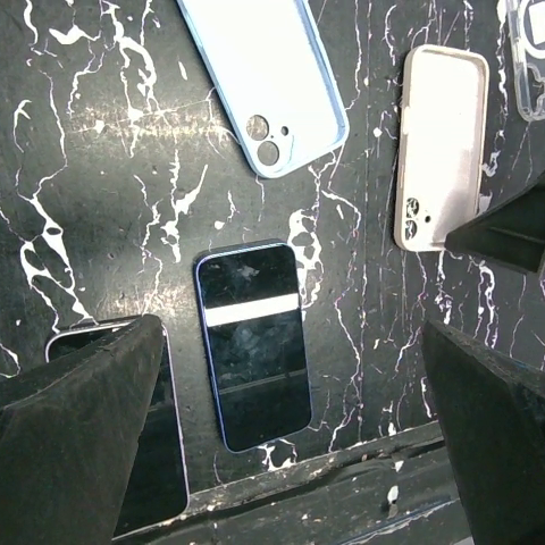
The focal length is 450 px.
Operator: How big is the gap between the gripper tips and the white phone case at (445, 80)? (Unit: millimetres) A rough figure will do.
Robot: It's 281mm.
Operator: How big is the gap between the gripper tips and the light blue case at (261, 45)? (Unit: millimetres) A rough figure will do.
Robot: It's 207mm.
